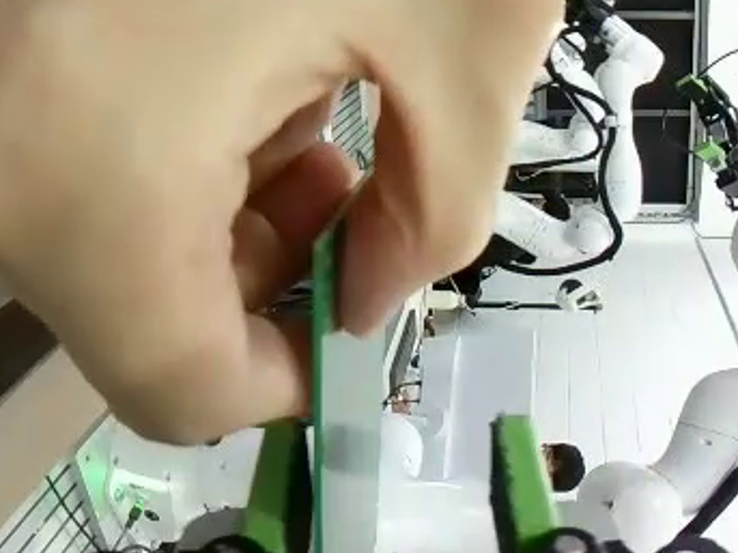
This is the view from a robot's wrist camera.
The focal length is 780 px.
depth to point (680,334) = 4.34 m
depth to point (450,418) = 2.32 m
depth to point (732,532) = 2.74 m
depth to point (33,343) = 0.29 m
depth to point (700,407) = 0.91 m
depth to point (698,267) = 5.09 m
distance from camera to point (661,128) = 5.56 m
measured distance point (450,418) to point (33,343) = 2.11 m
